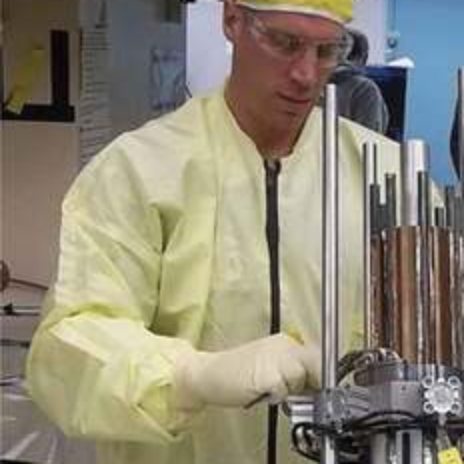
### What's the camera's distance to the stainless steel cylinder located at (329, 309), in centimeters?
291.2 cm, roughly.

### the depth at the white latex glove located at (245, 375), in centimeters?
Estimated at 287.6 cm.

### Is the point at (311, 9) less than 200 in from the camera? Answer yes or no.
Yes.

